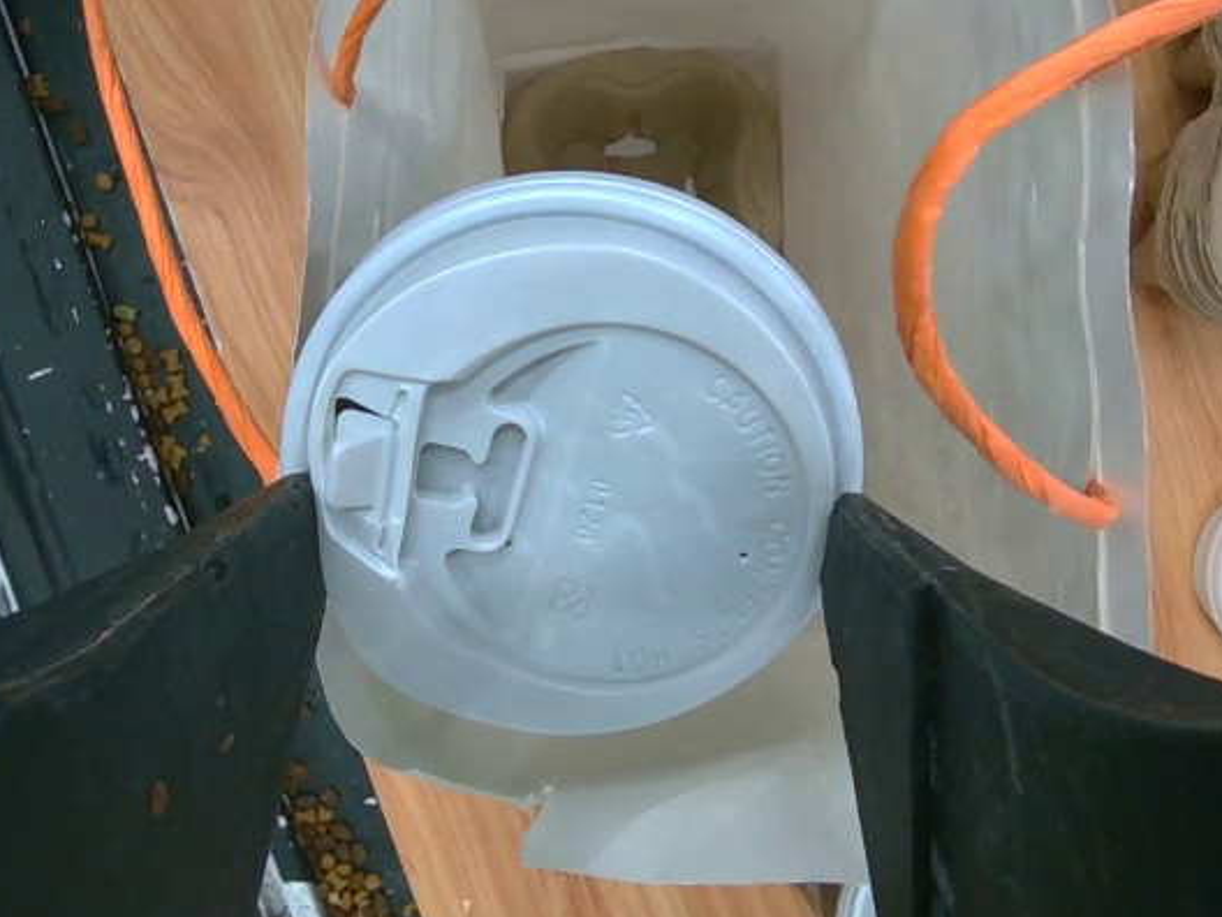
Set the gripper width for the white lid located at [570, 422]: how wide is it? Use a full sentence.
Answer: For the white lid located at [570, 422], the width is 0.08 m.
